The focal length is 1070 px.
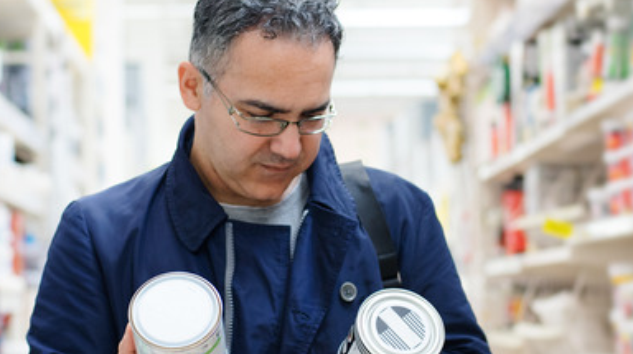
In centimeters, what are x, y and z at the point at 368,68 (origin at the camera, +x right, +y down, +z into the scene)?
(68, -141, 1403)

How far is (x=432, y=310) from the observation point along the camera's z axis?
1367mm

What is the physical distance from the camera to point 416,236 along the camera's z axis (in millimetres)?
1615

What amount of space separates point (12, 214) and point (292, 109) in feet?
9.32

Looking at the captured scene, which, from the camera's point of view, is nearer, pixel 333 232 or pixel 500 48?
pixel 333 232

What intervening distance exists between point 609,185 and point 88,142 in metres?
3.24

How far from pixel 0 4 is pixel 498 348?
240 centimetres

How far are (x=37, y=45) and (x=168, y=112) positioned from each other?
12.5m

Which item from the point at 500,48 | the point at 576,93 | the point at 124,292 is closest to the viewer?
the point at 124,292

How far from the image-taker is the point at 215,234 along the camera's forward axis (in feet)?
5.02

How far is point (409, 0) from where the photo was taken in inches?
448

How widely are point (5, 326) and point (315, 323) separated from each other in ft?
8.33

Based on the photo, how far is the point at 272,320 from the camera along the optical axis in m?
1.48

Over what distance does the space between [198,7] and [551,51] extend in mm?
2329

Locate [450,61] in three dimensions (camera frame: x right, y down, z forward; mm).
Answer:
(619, -530, 4972)

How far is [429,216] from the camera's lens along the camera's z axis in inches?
64.5

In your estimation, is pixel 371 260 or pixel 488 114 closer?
pixel 371 260

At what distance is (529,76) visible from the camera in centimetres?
389

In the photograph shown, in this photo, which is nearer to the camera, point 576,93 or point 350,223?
point 350,223

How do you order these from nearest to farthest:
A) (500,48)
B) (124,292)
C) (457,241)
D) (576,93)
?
1. (124,292)
2. (576,93)
3. (500,48)
4. (457,241)

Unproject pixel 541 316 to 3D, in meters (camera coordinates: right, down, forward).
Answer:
(0.80, 0.50, 3.80)

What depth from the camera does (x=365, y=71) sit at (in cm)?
1414

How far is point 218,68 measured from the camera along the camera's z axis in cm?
151
